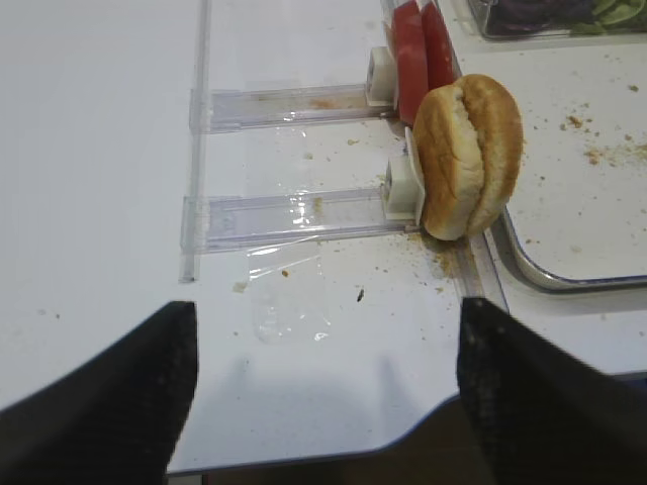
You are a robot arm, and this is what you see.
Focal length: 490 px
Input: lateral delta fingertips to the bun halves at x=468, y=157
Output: Right: 7.2 centimeters
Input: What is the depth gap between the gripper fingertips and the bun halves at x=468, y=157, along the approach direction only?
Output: 13.9 centimeters
